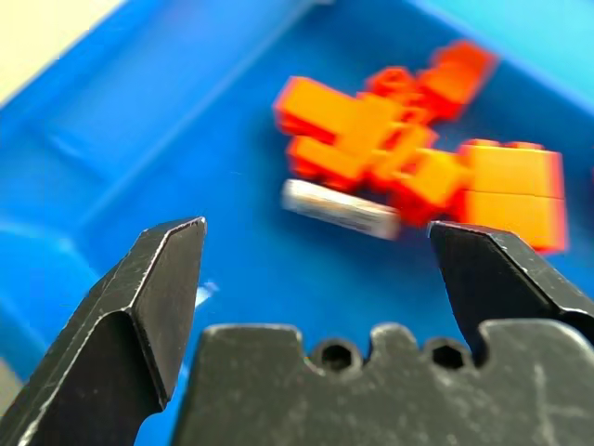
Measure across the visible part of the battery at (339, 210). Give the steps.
Physical size ≈ 1.3 cm
Opposite edges: (335, 224), (345, 194)
Size in pixels = √((345 − 335)² + (224 − 194)²) = 32 px
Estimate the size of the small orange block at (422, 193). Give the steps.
Physical size ≈ 3.2 cm
Opposite edges: (402, 220), (454, 154)
Size in pixels = √((454 − 402)² + (220 − 154)²) = 84 px
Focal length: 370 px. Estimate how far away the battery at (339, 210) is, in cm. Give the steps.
Distance = focal length × physical size ÷ size in pixels = 370 × 1.3 ÷ 32 = 15.0 cm
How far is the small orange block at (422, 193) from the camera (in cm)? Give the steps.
Distance = focal length × physical size ÷ size in pixels = 370 × 3.2 ÷ 84 = 14.1 cm
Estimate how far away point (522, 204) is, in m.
0.124
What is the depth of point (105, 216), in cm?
16.2
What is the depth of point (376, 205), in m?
0.145
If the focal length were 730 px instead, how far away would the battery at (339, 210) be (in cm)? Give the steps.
Distance = focal length × physical size ÷ size in pixels = 730 × 1.3 ÷ 32 = 29.7 cm
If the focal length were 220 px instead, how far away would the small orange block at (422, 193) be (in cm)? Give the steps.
Distance = focal length × physical size ÷ size in pixels = 220 × 3.2 ÷ 84 = 8.4 cm
